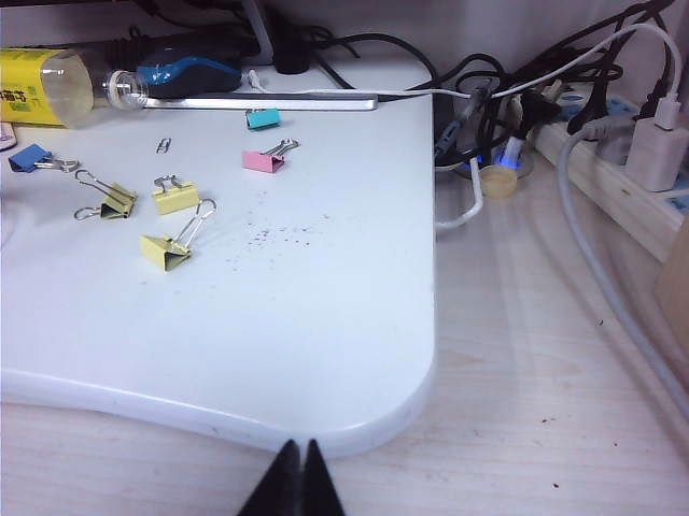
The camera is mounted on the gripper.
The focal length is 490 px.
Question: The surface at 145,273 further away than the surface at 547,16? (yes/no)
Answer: No

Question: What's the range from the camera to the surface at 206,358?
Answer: 0.212 m

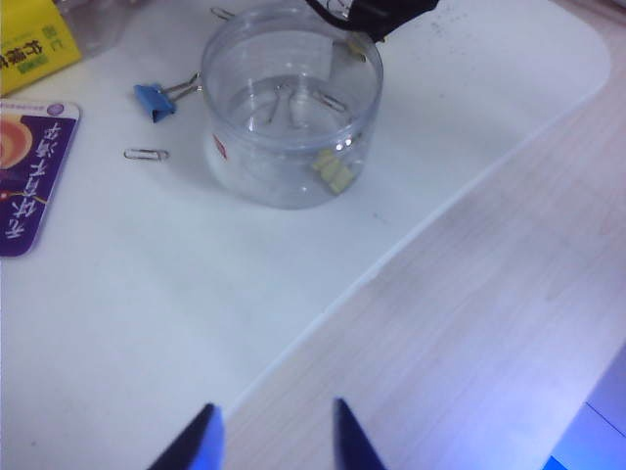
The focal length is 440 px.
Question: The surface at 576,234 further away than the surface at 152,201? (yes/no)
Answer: Yes

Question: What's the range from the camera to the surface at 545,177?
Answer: 0.369 m

